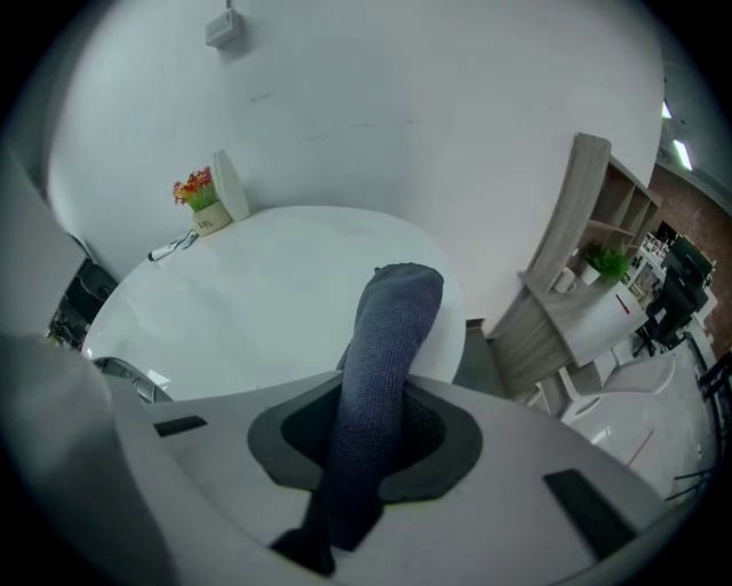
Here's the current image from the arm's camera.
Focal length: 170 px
Q1. What's the distance between the table near column 264, row 287 and the cloth near column 388, row 356? Give it in cm.
A1. about 19.0 centimeters

Q2. Camera-to-table near column 264, row 287 range? Give it in cm.
A2. about 20.3 centimeters

Q3. What's the camera depth reading for the cloth near column 388, row 356? Give it in cm.
A3. about 8.3 centimeters

